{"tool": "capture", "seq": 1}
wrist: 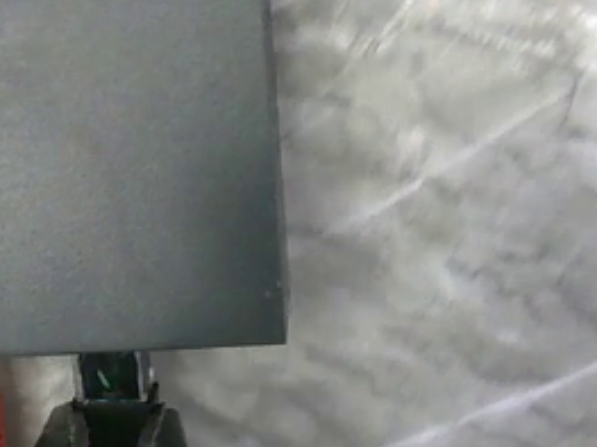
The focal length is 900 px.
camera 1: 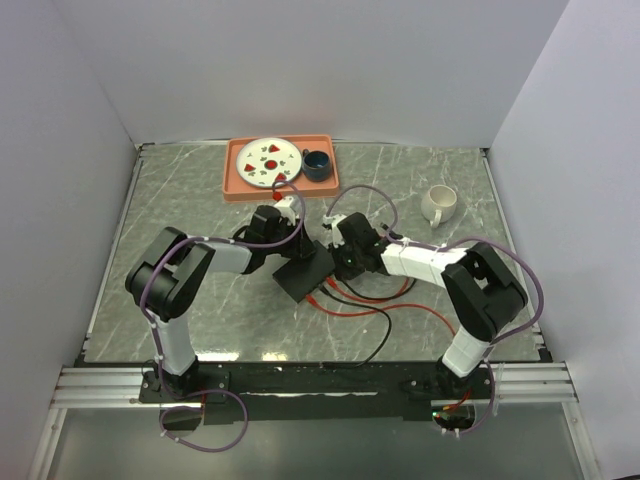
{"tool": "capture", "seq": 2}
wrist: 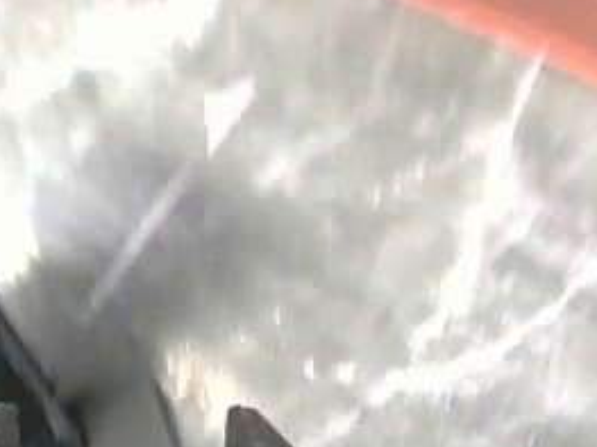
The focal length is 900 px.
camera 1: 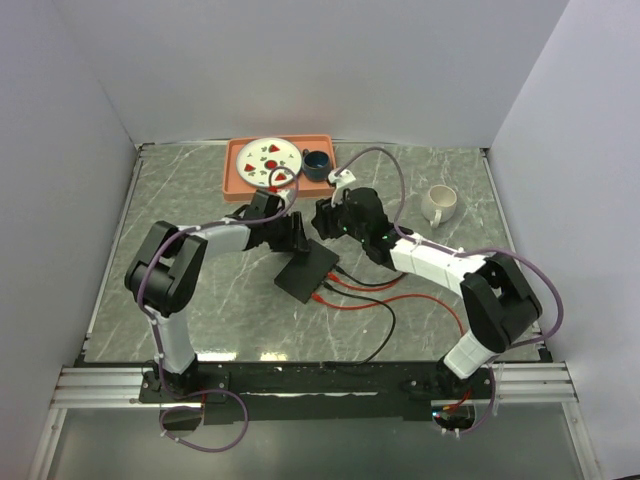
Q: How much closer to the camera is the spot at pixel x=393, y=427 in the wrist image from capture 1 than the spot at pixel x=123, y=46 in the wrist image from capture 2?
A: 15.7 cm.
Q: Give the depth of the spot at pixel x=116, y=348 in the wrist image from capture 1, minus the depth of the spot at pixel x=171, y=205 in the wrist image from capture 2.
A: -16.4 cm.
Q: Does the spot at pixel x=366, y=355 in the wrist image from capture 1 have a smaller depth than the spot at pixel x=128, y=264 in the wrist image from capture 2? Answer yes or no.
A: Yes.
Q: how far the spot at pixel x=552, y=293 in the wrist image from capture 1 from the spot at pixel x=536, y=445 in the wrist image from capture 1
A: 2.7 cm.
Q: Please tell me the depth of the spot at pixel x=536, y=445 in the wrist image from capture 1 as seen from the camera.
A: 15.5 cm.
